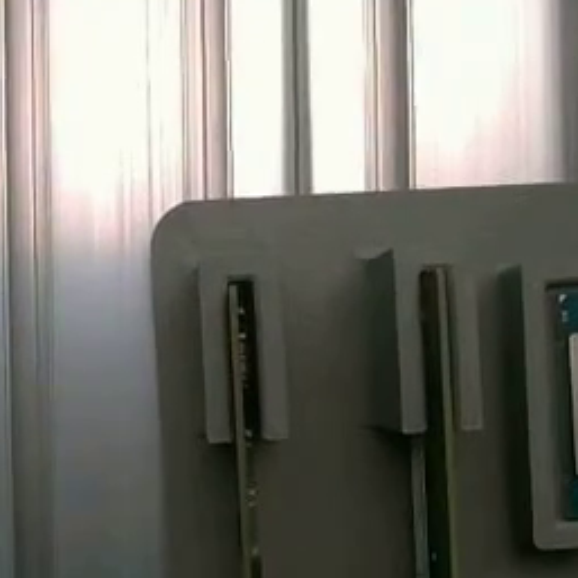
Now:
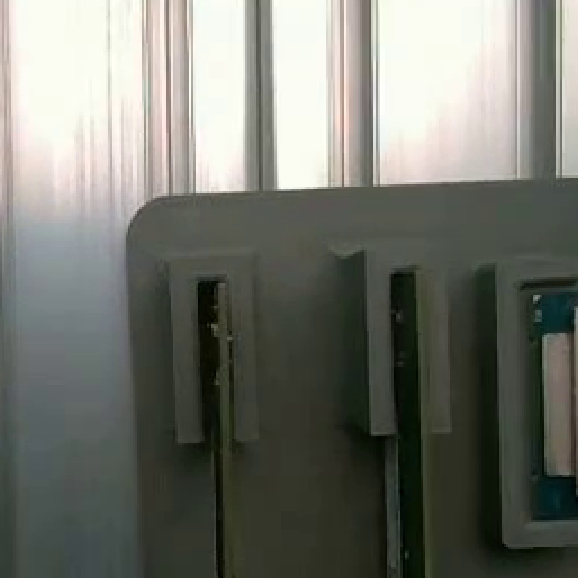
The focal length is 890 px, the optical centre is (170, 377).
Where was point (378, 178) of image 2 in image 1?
[414, 185]
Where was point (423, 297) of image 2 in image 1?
[452, 297]
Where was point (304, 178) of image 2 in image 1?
[339, 186]
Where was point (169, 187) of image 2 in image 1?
[204, 194]
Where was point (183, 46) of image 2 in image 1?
[217, 56]
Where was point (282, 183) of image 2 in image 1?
[316, 190]
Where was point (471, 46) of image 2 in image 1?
[498, 57]
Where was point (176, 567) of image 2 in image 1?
[212, 570]
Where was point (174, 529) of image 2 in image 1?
[210, 532]
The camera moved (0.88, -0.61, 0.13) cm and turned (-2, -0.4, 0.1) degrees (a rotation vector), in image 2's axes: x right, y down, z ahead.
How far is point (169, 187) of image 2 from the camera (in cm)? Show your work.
In image 1: (204, 194)
Lens distortion: small
Corrected for the turn = (204, 194) rotated by (2, 0.4, -0.1) degrees = (210, 161)
Shift in x = 210 - 169 = 41 px
Pixels from centre = 210 - 170 = 40 px
Depth = (focal length * move right - pixels from centre * move ahead) / shift = (890 * 0.88 - 40 * 0.13) / 41 = (783.2 - 5.2) / 41 = 778 / 41 = 19.0 cm
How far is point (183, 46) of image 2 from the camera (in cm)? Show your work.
In image 1: (217, 56)
Lens distortion: small
Corrected for the turn = (217, 56) rotated by (2, 0.4, -0.1) degrees = (223, 20)
Shift in x = 223 - 183 = 40 px
Pixels from centre = 223 - 170 = 53 px
Depth = (focal length * move right - pixels from centre * move ahead) / shift = (890 * 0.88 - 53 * 0.13) / 40 = (783.2 - 6.89) / 40 = 776.31 / 40 = 19.4 cm
